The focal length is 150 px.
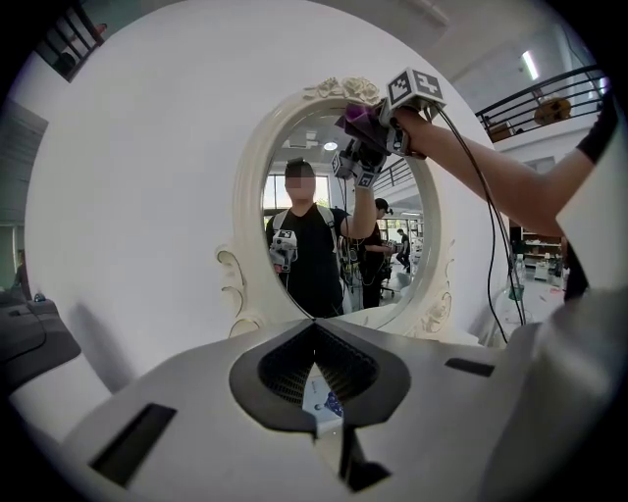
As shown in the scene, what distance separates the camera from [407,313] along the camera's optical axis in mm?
342

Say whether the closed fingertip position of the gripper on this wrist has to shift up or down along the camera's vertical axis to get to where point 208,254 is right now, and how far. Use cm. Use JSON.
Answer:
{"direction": "up", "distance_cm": 4.5}

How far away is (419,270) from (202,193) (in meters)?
0.56

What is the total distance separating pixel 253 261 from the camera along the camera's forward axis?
0.777 feet

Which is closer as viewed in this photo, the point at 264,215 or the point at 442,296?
the point at 264,215

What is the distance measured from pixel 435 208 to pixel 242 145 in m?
0.50

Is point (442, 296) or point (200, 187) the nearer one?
point (200, 187)

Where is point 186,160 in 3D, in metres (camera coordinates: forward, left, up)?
(0.202, 0.237, 0.168)

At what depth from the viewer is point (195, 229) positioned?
21.6 cm

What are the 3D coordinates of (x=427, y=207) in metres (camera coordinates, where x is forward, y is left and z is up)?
(0.371, -0.341, 0.126)

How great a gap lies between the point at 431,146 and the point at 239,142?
13.73 inches

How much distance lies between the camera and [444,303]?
1.202 ft

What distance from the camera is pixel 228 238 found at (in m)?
0.23

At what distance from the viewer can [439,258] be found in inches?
13.48

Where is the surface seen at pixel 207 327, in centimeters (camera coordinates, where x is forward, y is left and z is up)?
(23.0, 20.3, -15.1)

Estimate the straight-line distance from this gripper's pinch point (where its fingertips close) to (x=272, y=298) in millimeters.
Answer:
163

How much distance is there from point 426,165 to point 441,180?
0.226ft

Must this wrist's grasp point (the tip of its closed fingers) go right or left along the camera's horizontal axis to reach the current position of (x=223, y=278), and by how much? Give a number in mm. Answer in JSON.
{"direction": "left", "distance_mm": 163}

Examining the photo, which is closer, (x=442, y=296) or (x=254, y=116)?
(x=254, y=116)

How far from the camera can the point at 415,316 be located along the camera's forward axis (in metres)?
0.34

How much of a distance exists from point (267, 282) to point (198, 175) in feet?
0.76

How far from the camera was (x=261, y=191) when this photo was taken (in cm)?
23.5

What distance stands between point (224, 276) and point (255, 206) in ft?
0.43

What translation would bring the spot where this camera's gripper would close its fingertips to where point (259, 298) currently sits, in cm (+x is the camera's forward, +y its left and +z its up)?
(13.4, 10.2, -3.3)

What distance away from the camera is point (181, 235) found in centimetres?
21.1
